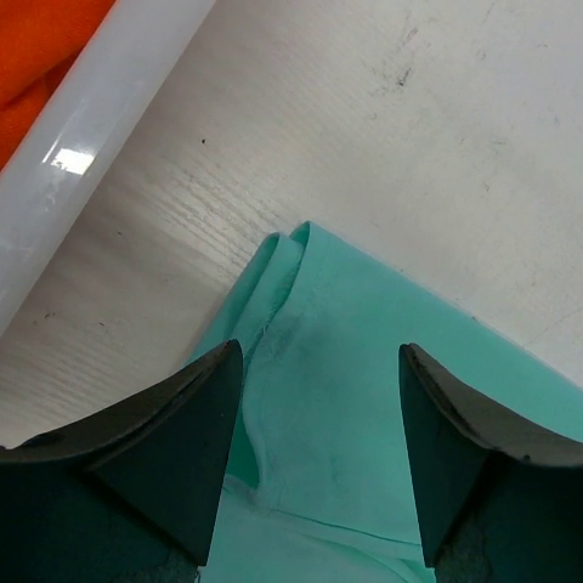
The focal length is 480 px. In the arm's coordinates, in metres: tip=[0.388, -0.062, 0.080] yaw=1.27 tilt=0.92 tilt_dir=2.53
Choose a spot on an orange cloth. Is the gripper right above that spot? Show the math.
Orange cloth: at (15, 47)
Where the gripper would land: (276, 332)
Gap right in the picture ≈ -0.076 m
Gap up in the picture ≈ 0.070 m
Picture right, in the arm's axes = (cos(yaw), sin(yaw)) = (cos(1.27), sin(1.27)) = (0.296, 0.955)
Picture up, in the arm's axes = (-sin(yaw), cos(yaw)) = (-0.955, 0.296)
Move = gap right × picture right + gap up × picture up = -0.076 × (0.296, 0.955) + 0.070 × (-0.955, 0.296) = (-0.089, -0.052) m
Target = tip + move = (0.388, -0.062) + (-0.089, -0.052) = (0.299, -0.114) m
Length of the move = √((-0.089)² + (-0.052)²) = 0.103 m
Lined up (within 0.02 m)? 0.103 ≥ 0.02, so no
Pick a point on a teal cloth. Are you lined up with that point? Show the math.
Teal cloth: at (320, 316)
Where the gripper would land: (276, 332)
Gap right in the picture ≈ 0.020 m
Gap up in the picture ≈ 0.007 m
Picture right, in the arm's axes = (cos(yaw), sin(yaw)) = (cos(1.27), sin(1.27)) = (0.296, 0.955)
Picture up, in the arm's axes = (-sin(yaw), cos(yaw)) = (-0.955, 0.296)
Move = gap right × picture right + gap up × picture up = 0.020 × (0.296, 0.955) + 0.007 × (-0.955, 0.296) = (-0.001, 0.021) m
Target = tip + move = (0.388, -0.062) + (-0.001, 0.021) = (0.387, -0.041) m
Length of the move = √((-0.001)² + 0.021²) = 0.021 m
Lined up (within 0.02 m)? 0.021 ≥ 0.02, so no
